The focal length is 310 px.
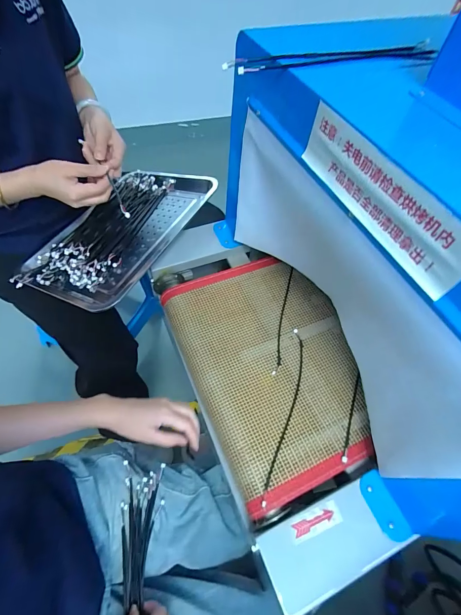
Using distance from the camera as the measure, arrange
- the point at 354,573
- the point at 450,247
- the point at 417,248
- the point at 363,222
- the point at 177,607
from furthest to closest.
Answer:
the point at 177,607 → the point at 354,573 → the point at 363,222 → the point at 417,248 → the point at 450,247

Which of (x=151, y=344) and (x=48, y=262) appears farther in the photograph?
(x=151, y=344)

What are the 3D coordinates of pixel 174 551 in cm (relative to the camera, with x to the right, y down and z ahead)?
(-8.3, 36.1, 45.3)

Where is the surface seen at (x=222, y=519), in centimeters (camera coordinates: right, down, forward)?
(-1.3, 35.5, 51.4)

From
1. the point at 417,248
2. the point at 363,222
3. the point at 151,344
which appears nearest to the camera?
the point at 417,248

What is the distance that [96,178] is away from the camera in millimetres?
542

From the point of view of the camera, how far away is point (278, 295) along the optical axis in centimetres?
59.4

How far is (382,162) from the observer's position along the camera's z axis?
0.266 metres

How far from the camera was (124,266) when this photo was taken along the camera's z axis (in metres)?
0.599

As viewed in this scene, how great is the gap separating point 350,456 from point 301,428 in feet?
0.251

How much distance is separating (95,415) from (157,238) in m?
0.369

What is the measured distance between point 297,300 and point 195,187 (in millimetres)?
351

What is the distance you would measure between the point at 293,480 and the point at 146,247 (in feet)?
1.589

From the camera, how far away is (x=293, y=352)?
531 mm

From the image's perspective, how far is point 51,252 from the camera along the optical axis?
630mm

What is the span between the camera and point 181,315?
22.12 inches

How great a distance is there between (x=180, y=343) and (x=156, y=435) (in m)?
0.172

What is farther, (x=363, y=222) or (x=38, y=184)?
(x=38, y=184)

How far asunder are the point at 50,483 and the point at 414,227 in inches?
20.71

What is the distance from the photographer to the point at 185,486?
0.529m

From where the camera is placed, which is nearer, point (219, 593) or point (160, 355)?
point (219, 593)

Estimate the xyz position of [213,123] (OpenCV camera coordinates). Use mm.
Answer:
(-103, -1085, 1814)

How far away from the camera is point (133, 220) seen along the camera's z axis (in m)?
0.668
